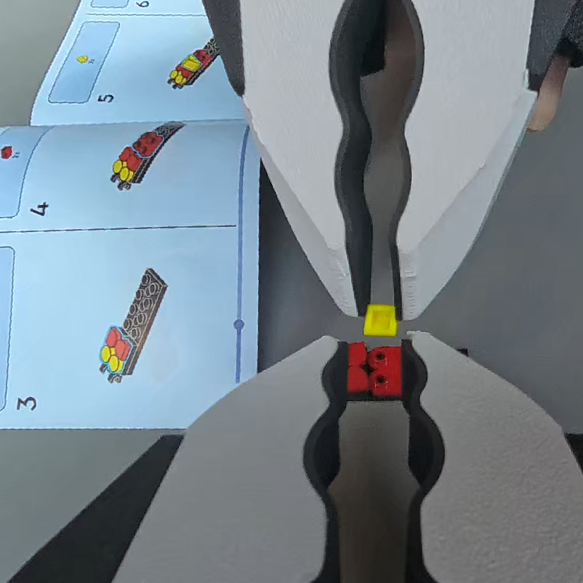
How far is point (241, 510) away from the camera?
7.8 centimetres

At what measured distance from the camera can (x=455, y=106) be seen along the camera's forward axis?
121mm

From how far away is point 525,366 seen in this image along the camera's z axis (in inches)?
6.77

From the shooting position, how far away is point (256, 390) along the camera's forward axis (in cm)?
10.4

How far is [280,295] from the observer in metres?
0.201

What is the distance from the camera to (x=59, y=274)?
0.666 ft

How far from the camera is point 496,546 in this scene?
6.7 centimetres
